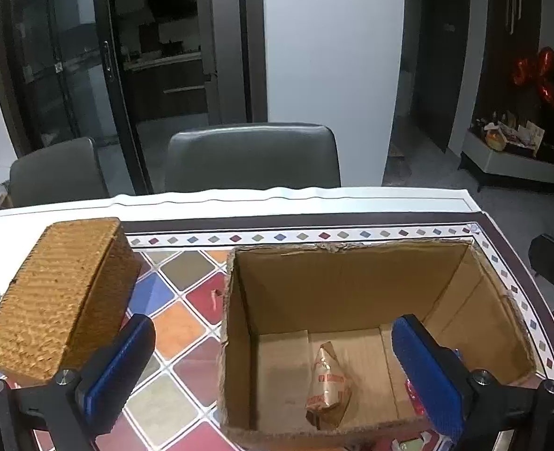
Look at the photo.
Q: What's the range from the camera to pixel (365,14)? Reply in plain English.
A: Measured from the camera, pixel (365,14) is 35.9 inches away.
Q: How far back from pixel (359,432) is pixel (507,324) along the optical axis? Reply in plain English.
A: Relative to the camera, pixel (507,324) is deeper than pixel (359,432) by 1.8 inches.
Q: Of the two, pixel (181,144) and pixel (464,234), which one is farther back? Reply in plain English.
A: Between pixel (181,144) and pixel (464,234), the one lying at greater depth is pixel (181,144).
Q: Tell me the distance from the viewpoint to pixel (107,105). Reply in plain English.
A: The camera sees pixel (107,105) at a depth of 50.3 inches.
Q: What distance separates pixel (332,125) from the camera? Reply in plain English.
A: Looking through the camera, pixel (332,125) is about 49.1 inches away.
Q: How far is it from pixel (181,144) over to pixel (507,324)? Reply in plain English.
A: The segment joining pixel (181,144) and pixel (507,324) has a length of 24.2 inches.
